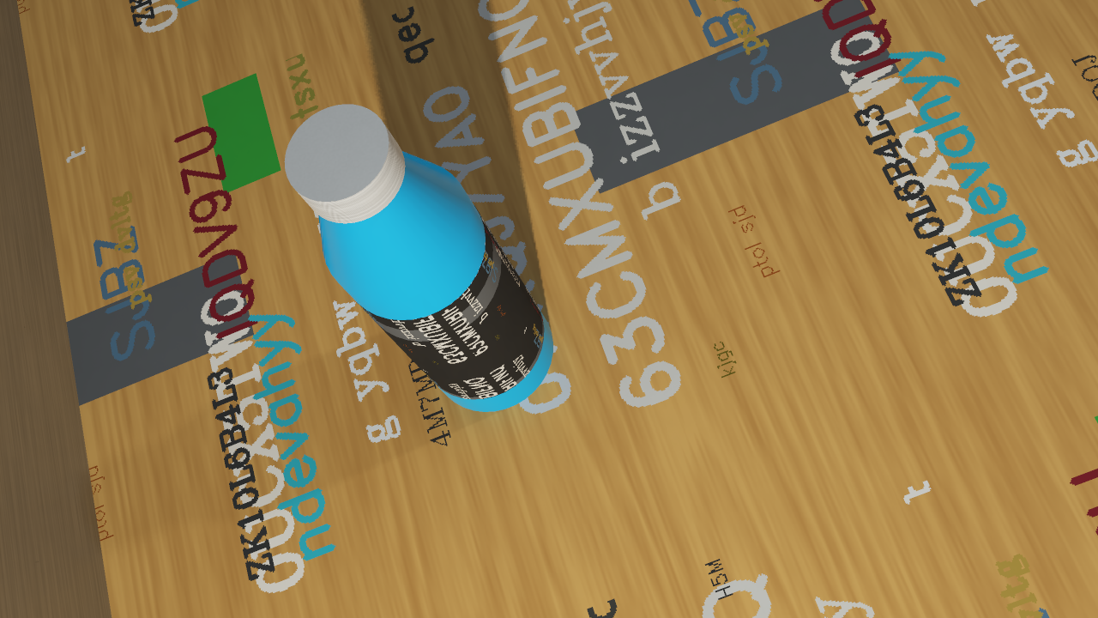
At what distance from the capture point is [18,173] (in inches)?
21.16

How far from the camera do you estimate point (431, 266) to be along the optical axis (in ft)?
1.197

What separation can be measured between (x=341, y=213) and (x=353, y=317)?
16.1 centimetres

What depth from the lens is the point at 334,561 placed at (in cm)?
45.8

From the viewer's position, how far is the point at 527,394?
0.463 metres

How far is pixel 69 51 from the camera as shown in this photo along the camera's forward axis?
1.924 ft

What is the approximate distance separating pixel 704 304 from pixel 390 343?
0.402ft

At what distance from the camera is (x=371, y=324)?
493 millimetres

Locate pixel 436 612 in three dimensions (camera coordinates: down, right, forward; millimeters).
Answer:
(107, -40, 442)

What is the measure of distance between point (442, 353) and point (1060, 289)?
21.5 cm

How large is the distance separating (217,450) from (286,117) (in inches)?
5.87

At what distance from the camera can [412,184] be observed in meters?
0.353

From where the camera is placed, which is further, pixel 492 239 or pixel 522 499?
pixel 522 499

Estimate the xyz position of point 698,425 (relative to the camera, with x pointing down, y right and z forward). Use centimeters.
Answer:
(4.1, 5.3, 44.5)

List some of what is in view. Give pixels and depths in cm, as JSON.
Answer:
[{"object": "bottle", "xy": [419, 259], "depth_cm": 36.2}]

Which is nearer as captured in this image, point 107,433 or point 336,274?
point 336,274

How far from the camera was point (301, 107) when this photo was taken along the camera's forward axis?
54.2 cm

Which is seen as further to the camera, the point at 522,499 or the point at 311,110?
the point at 311,110
